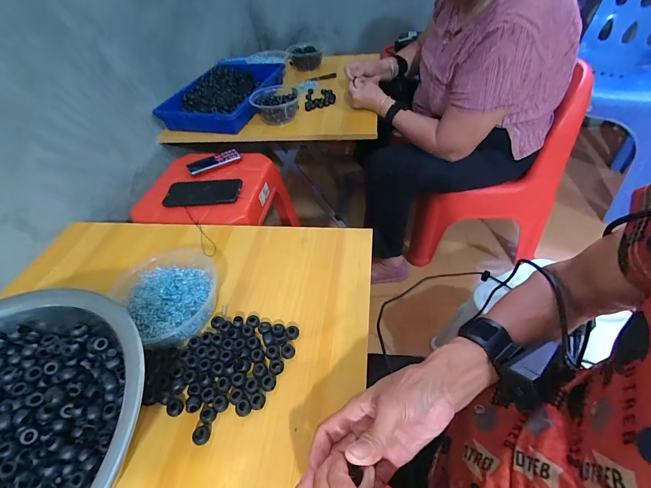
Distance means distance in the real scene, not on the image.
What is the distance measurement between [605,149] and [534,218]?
25.29 inches

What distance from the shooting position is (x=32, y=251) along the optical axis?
0.536 meters

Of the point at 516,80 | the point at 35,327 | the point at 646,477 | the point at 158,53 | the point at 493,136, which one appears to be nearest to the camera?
the point at 646,477

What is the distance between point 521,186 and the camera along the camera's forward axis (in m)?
0.834

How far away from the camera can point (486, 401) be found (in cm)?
33.6

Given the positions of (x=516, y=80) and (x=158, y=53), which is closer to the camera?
(x=516, y=80)

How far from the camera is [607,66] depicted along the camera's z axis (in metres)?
1.006

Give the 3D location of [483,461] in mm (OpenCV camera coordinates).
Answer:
(146, 201, 291)

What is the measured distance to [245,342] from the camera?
39.6 centimetres

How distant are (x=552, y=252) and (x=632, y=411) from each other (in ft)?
3.725

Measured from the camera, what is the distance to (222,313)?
436 millimetres

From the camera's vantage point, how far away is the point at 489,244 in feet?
3.380

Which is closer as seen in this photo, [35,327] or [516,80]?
[35,327]

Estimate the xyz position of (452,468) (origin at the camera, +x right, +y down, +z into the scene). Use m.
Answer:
(0.129, 0.227, 0.318)

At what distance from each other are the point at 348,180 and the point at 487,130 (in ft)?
2.056

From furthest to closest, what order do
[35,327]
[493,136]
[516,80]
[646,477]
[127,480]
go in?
[493,136] > [516,80] > [35,327] > [127,480] > [646,477]

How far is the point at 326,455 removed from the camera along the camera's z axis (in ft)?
0.884

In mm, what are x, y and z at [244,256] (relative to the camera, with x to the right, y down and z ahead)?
(-133, 21, 517)

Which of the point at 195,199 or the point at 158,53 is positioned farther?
the point at 158,53

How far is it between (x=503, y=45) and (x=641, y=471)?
61.7 cm

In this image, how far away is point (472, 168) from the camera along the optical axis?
0.764 m

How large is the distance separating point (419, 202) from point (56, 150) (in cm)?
80.8

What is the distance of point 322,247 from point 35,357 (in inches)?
15.03
